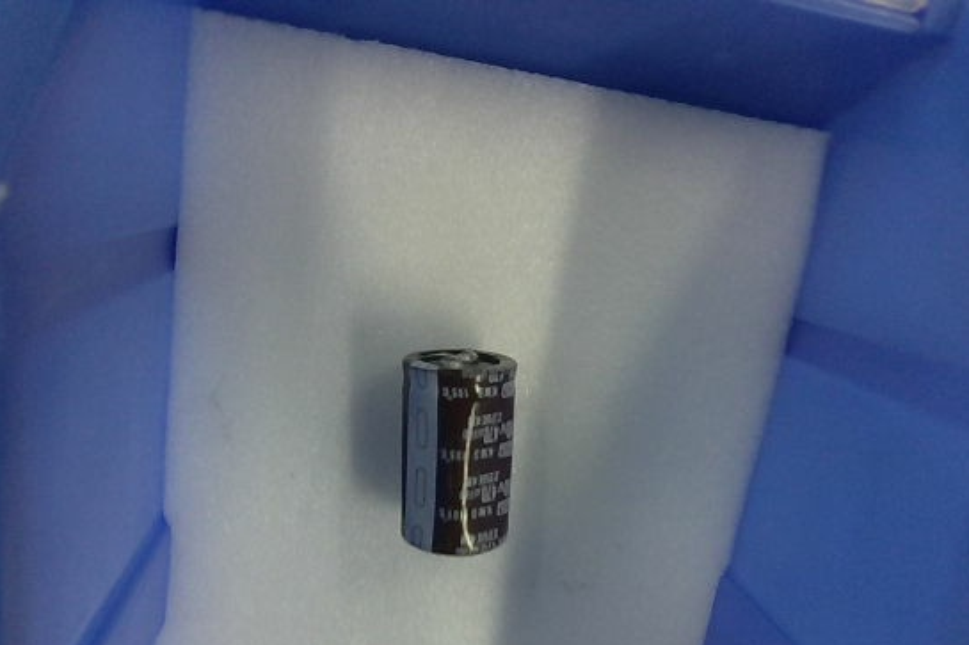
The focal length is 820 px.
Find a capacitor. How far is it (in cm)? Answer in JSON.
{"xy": [456, 390], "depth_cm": 20.6}
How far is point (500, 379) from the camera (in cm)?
20.9
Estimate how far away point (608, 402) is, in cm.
25.6
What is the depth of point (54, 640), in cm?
16.7
